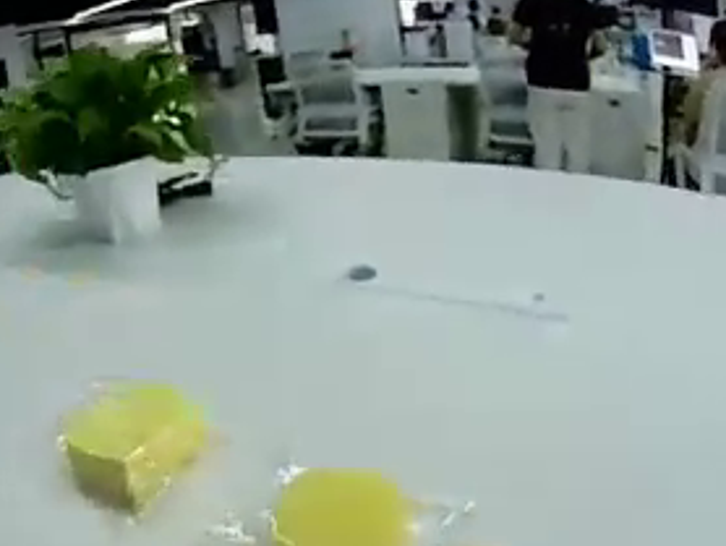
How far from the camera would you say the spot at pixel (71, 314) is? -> 62.1 cm
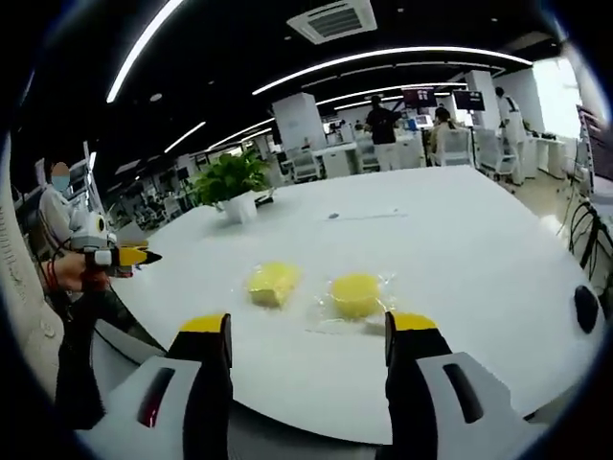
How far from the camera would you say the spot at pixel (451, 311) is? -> 23.7 cm
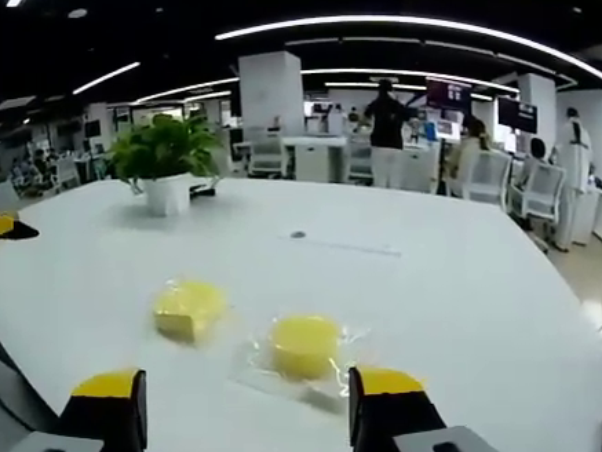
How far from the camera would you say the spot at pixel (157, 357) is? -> 31.7 cm
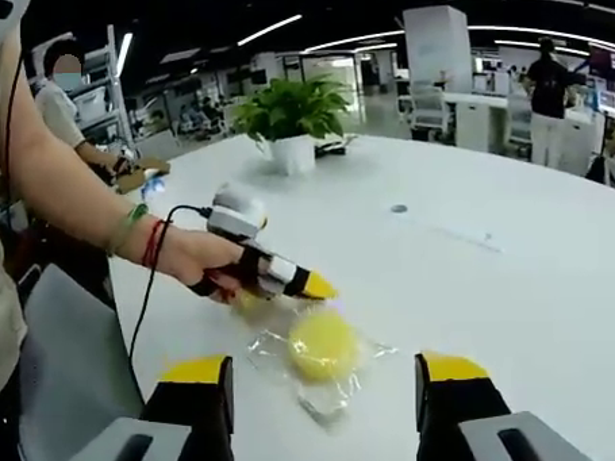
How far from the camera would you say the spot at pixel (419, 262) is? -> 44.8 cm
